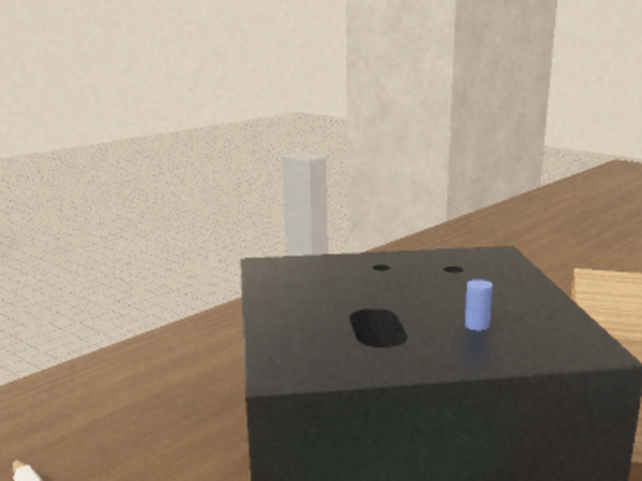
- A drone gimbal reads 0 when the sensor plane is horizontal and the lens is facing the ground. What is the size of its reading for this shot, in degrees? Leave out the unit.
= 73
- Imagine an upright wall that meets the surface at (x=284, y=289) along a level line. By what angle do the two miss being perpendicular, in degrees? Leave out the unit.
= 0
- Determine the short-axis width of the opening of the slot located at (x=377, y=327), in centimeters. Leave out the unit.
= 1.5
